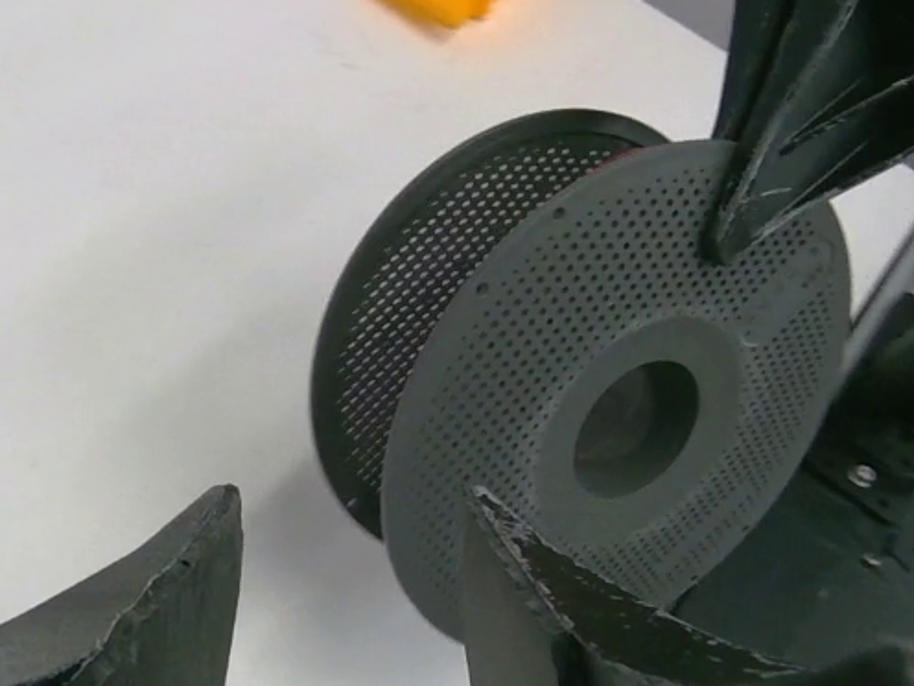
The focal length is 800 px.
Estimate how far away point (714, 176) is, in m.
0.240
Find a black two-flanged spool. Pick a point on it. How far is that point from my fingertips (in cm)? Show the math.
Where the fingertips would meet: pixel (354, 505), depth: about 14.9 cm
Black two-flanged spool: pixel (594, 373), depth: about 25.5 cm
Forward = object depth - fingertip depth = 25.5 - 14.9 = 10.6 cm
Right of the fingertips: about 7.5 cm
Down from the fingertips: about -2.9 cm
Straight-line distance = sqrt(forward^2 + right^2 + down^2) = sqrt(10.6^2 + 7.5^2 + (-2.9)^2) = 13.3 cm
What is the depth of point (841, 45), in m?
0.227
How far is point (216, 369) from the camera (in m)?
0.476
